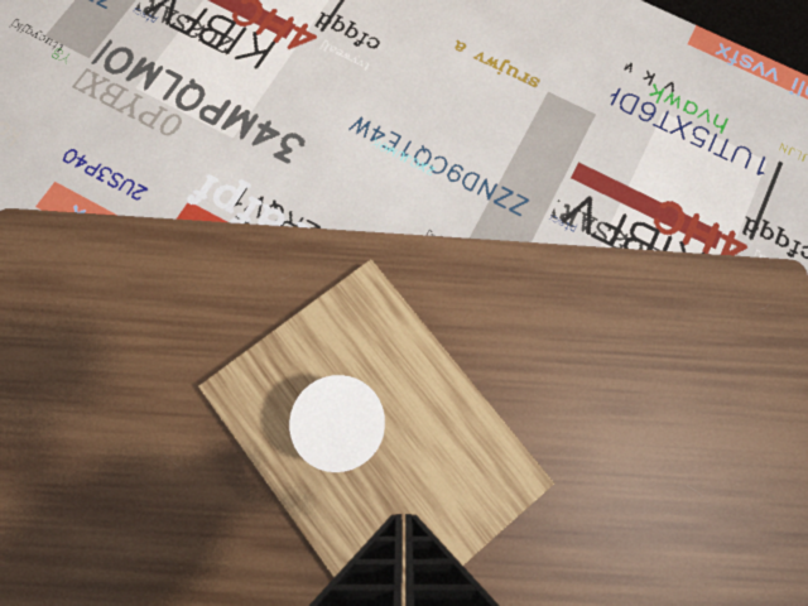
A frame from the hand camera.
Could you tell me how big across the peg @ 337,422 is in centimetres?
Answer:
4
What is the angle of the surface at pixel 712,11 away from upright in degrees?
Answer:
0
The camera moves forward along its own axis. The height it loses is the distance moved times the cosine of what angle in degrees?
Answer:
14
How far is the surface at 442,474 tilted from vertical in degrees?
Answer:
90
